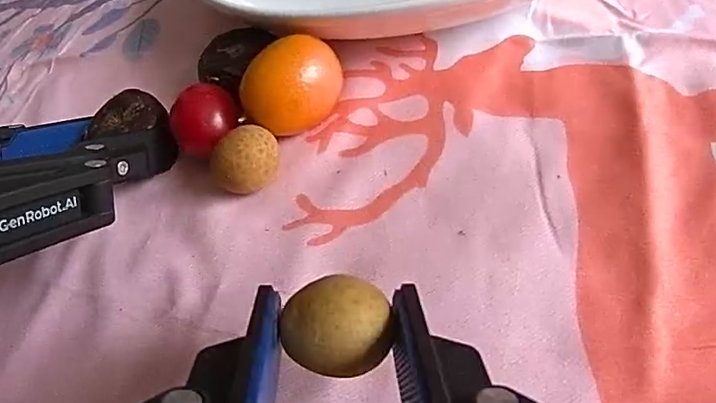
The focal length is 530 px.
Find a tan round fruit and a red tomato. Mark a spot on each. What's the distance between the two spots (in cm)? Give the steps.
Tan round fruit: at (335, 323), depth ≈ 10.7 cm
Red tomato: at (206, 112), depth ≈ 19.9 cm
Difference in the image plane ≈ 7.3 cm
Depth difference = 19.9 − 10.7 = 9.2 cm
Distance = √(difference in the image plane² + depth difference²) = √(7.3² + 9.2²) = 11.7 cm
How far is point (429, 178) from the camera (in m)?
0.179
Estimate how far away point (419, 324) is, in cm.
10.2
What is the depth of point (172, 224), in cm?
19.8
